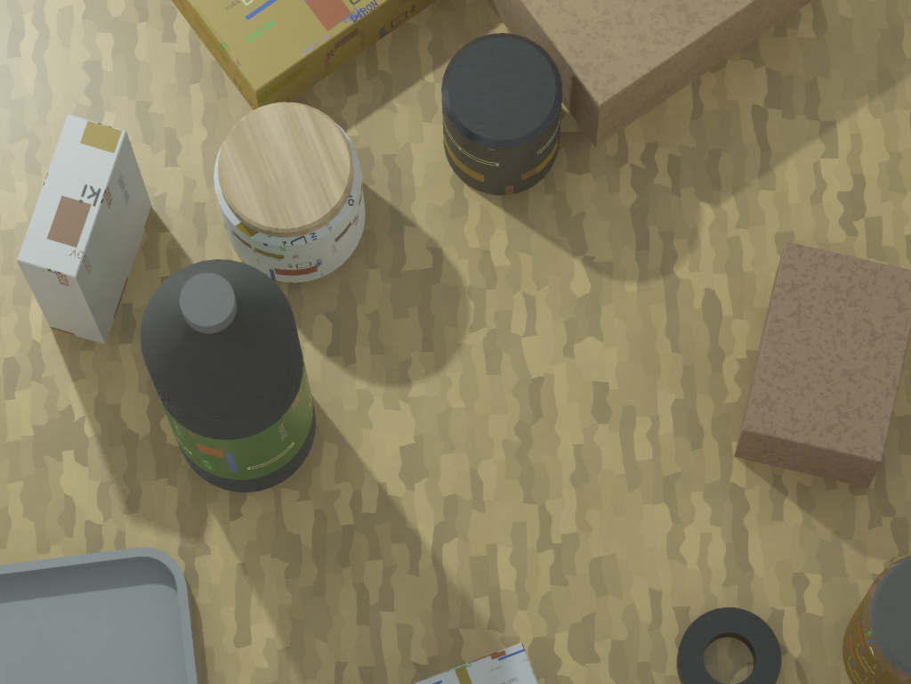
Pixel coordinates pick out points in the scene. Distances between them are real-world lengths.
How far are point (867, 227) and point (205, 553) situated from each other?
467mm

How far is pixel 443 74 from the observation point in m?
2.252

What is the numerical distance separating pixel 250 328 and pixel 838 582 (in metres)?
0.453

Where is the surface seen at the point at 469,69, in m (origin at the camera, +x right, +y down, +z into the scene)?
(0.008, -0.166, 2.137)

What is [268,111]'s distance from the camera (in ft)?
6.986

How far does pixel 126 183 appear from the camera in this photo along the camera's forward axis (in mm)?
2122

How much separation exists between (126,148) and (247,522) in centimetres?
25.5

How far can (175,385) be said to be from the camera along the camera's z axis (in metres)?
1.956

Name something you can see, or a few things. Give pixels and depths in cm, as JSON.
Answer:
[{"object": "can", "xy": [501, 113], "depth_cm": 213.0}, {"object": "bottle", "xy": [229, 374], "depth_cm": 194.1}]

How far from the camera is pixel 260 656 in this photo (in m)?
2.163

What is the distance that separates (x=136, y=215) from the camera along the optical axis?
2.186 meters

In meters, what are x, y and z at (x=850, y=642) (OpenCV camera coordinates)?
(0.238, 0.181, 2.110)

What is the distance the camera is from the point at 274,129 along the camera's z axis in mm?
2127

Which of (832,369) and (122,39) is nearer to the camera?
(832,369)

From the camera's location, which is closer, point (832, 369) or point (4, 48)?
point (832, 369)

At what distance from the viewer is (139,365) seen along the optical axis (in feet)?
7.244

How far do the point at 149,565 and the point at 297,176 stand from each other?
0.263 m
